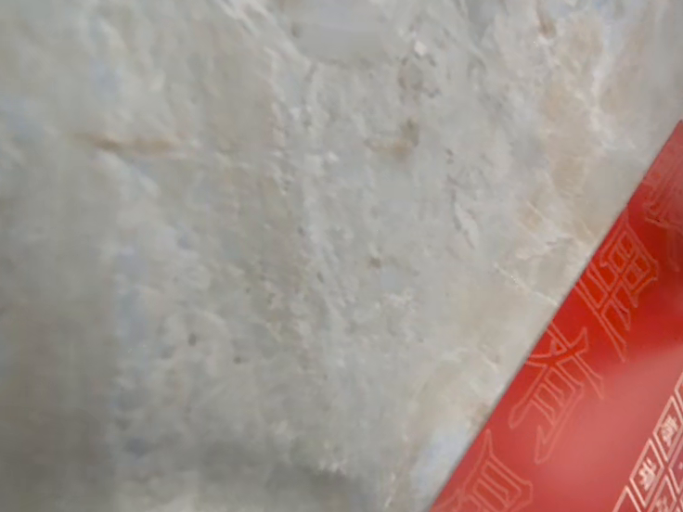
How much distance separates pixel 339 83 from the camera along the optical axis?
94mm

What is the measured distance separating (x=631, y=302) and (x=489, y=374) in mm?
49

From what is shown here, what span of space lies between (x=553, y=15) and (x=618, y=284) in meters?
0.058

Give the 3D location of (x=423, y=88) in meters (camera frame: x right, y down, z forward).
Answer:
(0.014, -0.026, 0.103)

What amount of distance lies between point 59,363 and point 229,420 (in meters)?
0.023

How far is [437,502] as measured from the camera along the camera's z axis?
0.361 ft

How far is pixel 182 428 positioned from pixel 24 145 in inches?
1.46

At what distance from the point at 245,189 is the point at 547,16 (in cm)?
7.2

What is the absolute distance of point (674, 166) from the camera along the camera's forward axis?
14.9 centimetres

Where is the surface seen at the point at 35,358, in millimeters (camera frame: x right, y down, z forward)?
(-34, 11, 75)

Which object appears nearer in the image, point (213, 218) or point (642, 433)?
point (213, 218)

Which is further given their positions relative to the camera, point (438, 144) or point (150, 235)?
point (438, 144)

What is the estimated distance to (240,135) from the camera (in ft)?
0.285

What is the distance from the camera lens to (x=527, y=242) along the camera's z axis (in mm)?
119

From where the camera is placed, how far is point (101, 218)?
7.8 centimetres

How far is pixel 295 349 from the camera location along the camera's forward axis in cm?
9.3

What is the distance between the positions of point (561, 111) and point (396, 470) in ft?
0.242

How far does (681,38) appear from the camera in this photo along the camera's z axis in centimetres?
14.7

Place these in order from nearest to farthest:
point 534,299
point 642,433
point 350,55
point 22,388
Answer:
point 22,388
point 350,55
point 534,299
point 642,433

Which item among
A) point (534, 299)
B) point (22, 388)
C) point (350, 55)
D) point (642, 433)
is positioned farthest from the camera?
point (642, 433)

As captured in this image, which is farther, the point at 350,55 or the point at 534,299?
the point at 534,299

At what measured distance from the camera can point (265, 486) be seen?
91 millimetres

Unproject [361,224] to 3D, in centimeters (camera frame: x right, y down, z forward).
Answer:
(0.4, -0.5, 9.8)
